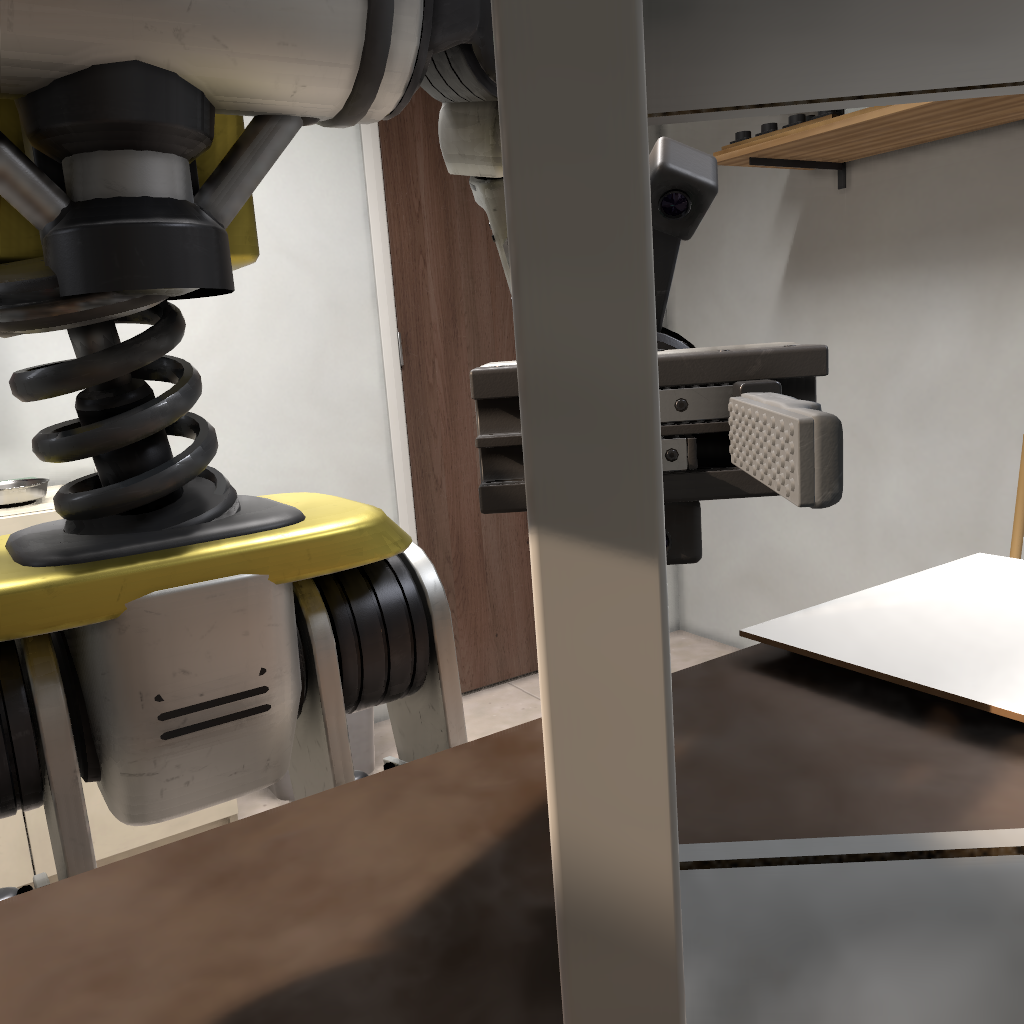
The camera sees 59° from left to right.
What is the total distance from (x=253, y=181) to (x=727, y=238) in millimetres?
2488

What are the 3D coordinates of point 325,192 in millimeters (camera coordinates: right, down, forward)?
(-483, -828, 2363)

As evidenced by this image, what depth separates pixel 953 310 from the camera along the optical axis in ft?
7.244

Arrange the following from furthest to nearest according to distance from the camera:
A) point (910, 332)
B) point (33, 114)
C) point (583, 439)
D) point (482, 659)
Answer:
point (482, 659), point (910, 332), point (33, 114), point (583, 439)

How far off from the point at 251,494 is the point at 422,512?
50.3 centimetres

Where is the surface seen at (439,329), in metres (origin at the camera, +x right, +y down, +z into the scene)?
(-0.206, -0.519, 2.594)

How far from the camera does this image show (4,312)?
0.454m

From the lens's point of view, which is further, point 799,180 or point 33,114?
point 799,180

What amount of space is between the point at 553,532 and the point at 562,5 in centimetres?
5.7

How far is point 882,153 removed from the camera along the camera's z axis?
90.45 inches

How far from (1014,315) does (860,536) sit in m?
0.709

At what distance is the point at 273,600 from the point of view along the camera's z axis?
0.517 metres

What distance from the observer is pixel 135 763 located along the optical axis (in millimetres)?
499

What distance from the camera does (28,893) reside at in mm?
283

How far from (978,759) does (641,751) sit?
265 millimetres

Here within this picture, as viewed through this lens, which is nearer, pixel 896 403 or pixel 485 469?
pixel 485 469

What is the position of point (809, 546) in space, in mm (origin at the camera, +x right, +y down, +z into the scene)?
(879, 102, 2693)

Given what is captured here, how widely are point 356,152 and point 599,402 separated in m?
2.510

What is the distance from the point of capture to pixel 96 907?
273 millimetres

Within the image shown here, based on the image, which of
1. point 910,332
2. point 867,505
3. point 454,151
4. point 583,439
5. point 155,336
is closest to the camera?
point 583,439

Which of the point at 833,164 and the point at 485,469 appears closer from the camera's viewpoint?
the point at 485,469

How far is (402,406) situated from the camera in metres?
2.544

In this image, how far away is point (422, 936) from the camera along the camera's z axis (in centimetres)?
24.8
